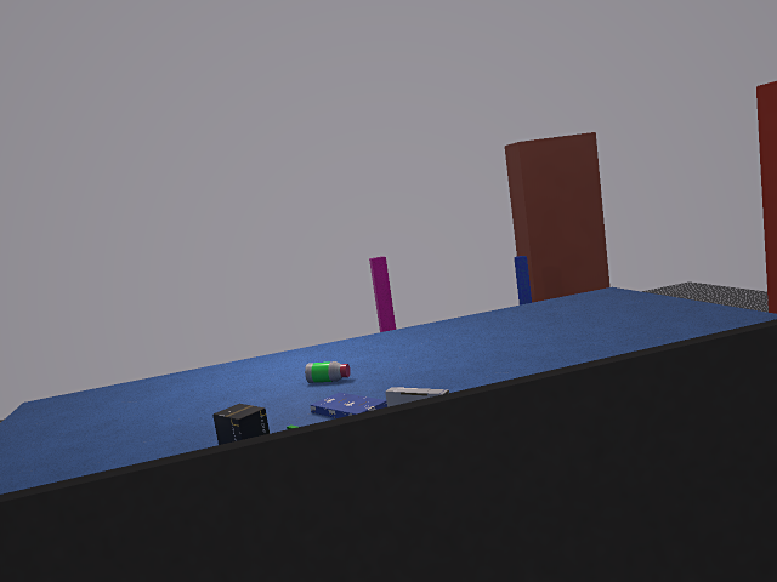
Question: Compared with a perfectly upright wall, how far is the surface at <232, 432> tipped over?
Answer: 0 deg

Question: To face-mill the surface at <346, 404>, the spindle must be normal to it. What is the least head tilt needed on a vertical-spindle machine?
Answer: 0 deg

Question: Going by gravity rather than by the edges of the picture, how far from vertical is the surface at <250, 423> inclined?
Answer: 0 deg

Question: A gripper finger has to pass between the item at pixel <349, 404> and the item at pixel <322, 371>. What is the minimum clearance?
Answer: 11.9 cm

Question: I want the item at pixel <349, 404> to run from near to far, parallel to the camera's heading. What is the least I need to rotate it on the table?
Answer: 45 deg

